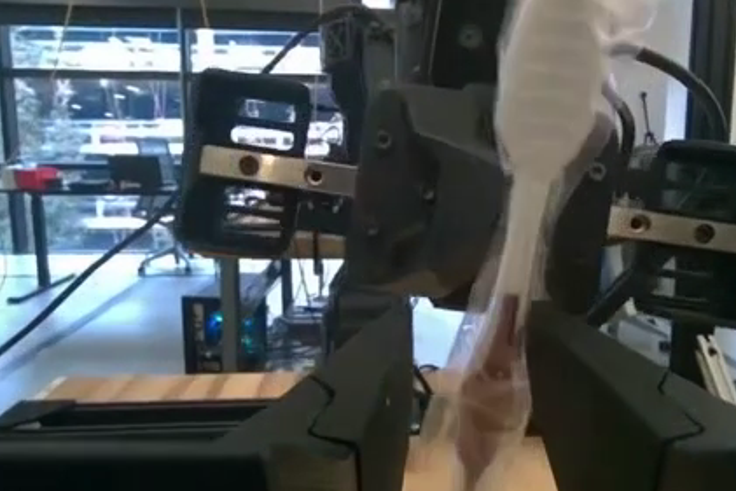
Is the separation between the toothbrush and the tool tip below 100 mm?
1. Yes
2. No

1. Yes

